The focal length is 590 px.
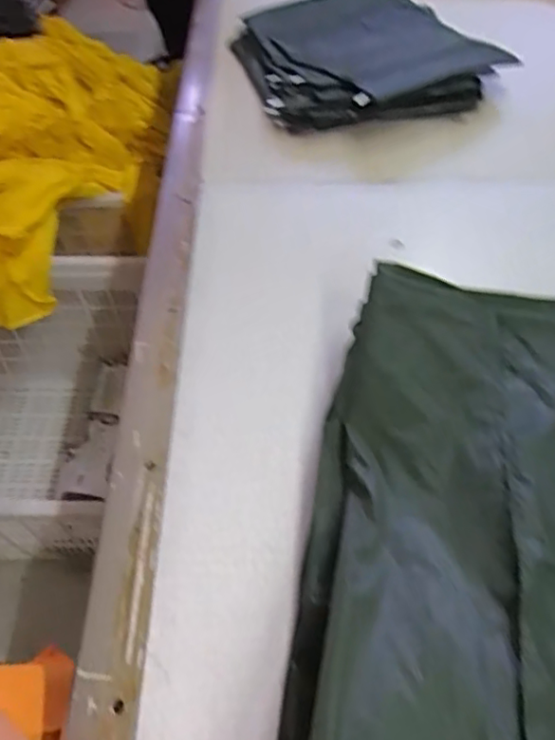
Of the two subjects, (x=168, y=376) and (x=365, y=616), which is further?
(x=168, y=376)

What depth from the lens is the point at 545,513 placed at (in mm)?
421

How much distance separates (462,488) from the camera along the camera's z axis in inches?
17.37

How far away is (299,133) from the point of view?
0.826 metres

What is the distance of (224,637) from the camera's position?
1.424 ft

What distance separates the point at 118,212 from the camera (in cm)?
148.1

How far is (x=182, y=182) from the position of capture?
2.474ft

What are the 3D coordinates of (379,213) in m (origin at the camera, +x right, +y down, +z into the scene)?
(0.123, -0.188, 0.711)

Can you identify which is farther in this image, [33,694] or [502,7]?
[502,7]

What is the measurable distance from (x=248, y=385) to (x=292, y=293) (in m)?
0.125

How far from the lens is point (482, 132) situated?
853mm

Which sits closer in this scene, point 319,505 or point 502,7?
point 319,505

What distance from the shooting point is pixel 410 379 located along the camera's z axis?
19.18 inches

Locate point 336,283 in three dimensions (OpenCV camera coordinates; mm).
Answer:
(65, -96, 653)

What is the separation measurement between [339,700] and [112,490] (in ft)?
0.868

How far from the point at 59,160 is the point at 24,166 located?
3.23 inches

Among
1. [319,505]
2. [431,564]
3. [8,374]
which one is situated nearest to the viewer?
[431,564]

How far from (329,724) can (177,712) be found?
135 millimetres

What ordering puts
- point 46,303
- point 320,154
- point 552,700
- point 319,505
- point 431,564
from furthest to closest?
point 46,303 > point 320,154 > point 319,505 > point 431,564 > point 552,700

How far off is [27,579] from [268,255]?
95.3 centimetres

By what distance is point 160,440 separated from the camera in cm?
53.2

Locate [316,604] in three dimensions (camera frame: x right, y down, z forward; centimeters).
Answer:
(2.7, 16.5, 42.3)

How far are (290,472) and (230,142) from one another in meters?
0.495
